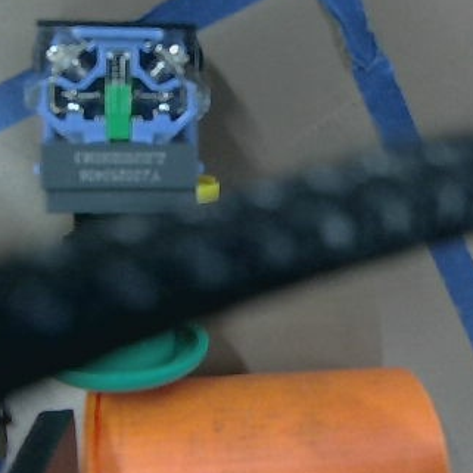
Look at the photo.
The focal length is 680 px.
Looking at this frame, how far are the fingertips from the orange plastic cylinder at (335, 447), in m?
Answer: That's about 0.014 meters.
